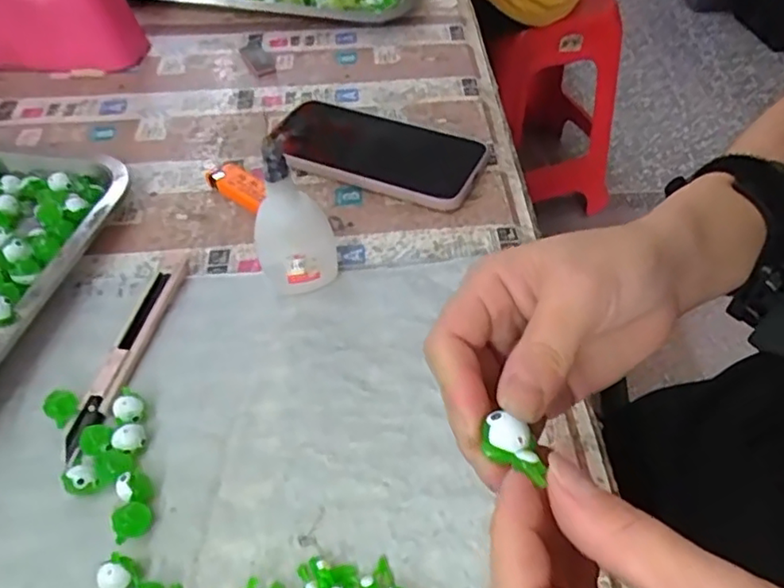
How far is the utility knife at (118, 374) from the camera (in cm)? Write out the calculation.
Edges: (184, 258), (65, 465)
True size parallel to the image plane: about 13.5 cm
Apparent size = sqrt((184 - 65)^2 + (465 - 258)^2) = 239 px
Focal length: about 620 px
Distance = focal length * true size / apparent size = 620 * 13.5 / 239 = 35.0 cm
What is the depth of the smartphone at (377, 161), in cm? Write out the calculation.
Edges: (273, 129), (476, 179)
True size parallel to the image plane: about 15.7 cm
Apparent size = sqrt((476 - 273)^2 + (179 - 129)^2) = 209 px
Distance = focal length * true size / apparent size = 620 * 15.7 / 209 = 46.6 cm
